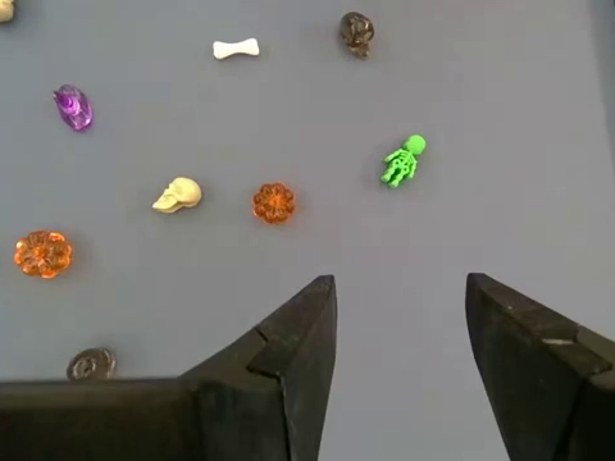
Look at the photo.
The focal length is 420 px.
- Looking at the gripper, is the orange pumpkin off to its left or its right?
- left
- How much approach distance remains between the fingertips and the orange pumpkin (centimetres)?
- around 12.6 cm
